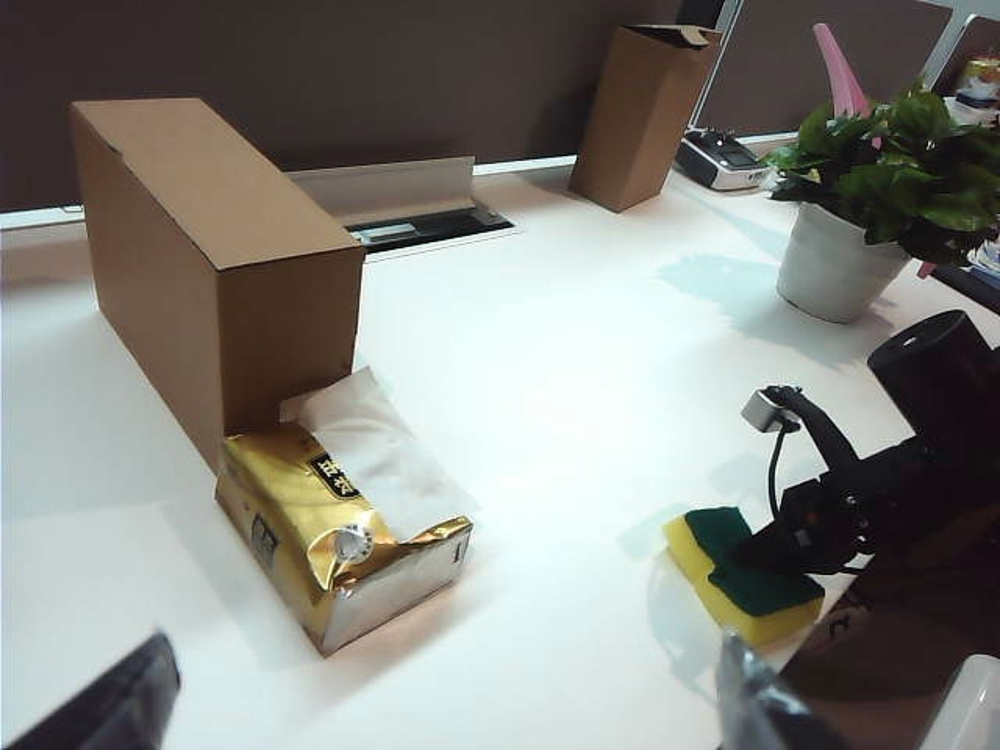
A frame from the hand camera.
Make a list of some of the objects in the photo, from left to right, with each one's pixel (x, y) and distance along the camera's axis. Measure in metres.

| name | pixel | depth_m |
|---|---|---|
| brown cardboard box | [233, 291] | 0.387 |
| gold tissue pack | [328, 552] | 0.391 |
| brown cardboard box | [652, 78] | 0.966 |
| black silver device | [714, 160] | 1.266 |
| white flower pot | [827, 271] | 0.897 |
| pink plastic object | [849, 97] | 0.994 |
| green potted plant | [889, 186] | 0.779 |

